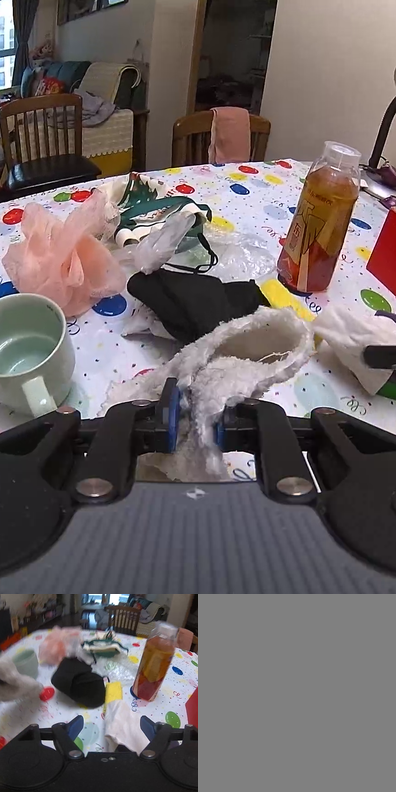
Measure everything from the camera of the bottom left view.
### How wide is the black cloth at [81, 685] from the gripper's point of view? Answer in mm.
approx. 124 millimetres

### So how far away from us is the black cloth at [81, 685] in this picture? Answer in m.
approx. 0.249 metres

